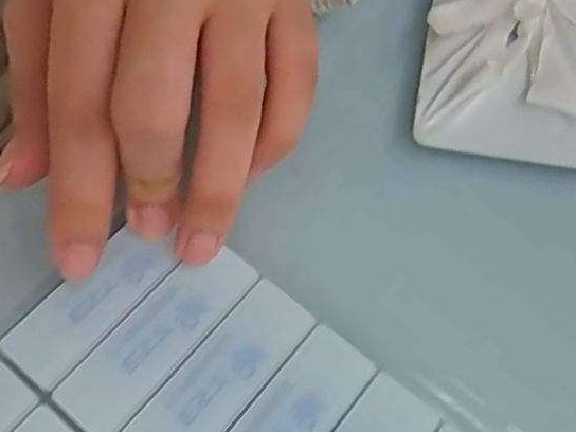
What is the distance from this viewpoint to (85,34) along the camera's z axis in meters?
0.179

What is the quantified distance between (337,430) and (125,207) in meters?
0.088

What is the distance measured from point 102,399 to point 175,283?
0.036 m

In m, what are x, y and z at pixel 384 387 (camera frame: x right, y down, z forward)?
(0.027, 0.047, 0.183)

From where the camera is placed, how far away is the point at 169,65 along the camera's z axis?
0.564ft

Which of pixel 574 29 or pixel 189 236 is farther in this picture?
pixel 574 29

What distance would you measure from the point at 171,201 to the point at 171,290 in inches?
1.02

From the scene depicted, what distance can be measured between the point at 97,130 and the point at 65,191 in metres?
0.019

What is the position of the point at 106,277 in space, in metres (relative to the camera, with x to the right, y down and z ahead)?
(-0.052, 0.018, 0.205)

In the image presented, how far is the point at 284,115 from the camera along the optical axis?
195 mm

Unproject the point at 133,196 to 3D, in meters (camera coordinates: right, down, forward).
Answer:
(-0.043, -0.006, 0.198)

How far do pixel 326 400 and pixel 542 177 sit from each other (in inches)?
3.89

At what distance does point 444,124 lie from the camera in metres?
0.213

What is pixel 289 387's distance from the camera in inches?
7.35

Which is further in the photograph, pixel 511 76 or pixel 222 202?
pixel 511 76

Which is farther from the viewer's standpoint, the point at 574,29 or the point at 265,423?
the point at 574,29

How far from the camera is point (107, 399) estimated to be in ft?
0.627

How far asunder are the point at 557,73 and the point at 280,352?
5.12 inches

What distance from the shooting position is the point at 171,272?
204 mm

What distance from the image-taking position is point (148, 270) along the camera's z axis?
0.673 ft

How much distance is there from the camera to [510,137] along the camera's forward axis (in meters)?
0.211
